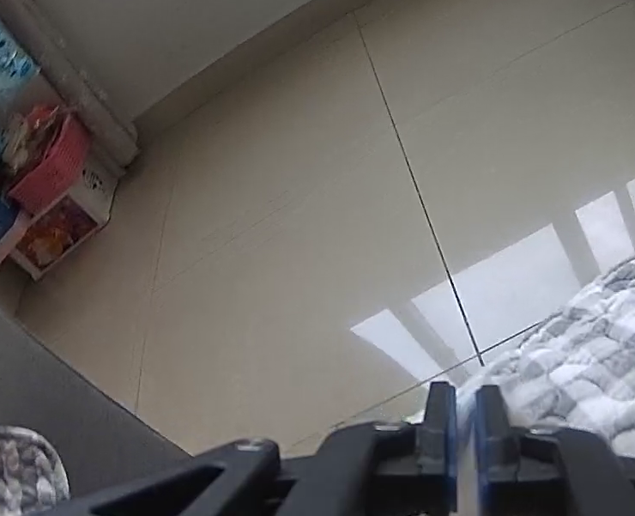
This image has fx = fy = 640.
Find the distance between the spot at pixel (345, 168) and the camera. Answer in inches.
Roughly 46.6 in.
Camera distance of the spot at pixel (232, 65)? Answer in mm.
Roughly 1830 mm.
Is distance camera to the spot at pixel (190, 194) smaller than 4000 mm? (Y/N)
Y.
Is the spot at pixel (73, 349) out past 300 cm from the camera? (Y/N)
N.
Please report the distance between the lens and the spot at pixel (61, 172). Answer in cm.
Roughly 162.4 cm.
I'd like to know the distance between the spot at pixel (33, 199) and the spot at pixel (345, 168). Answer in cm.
Roughly 95.5 cm.
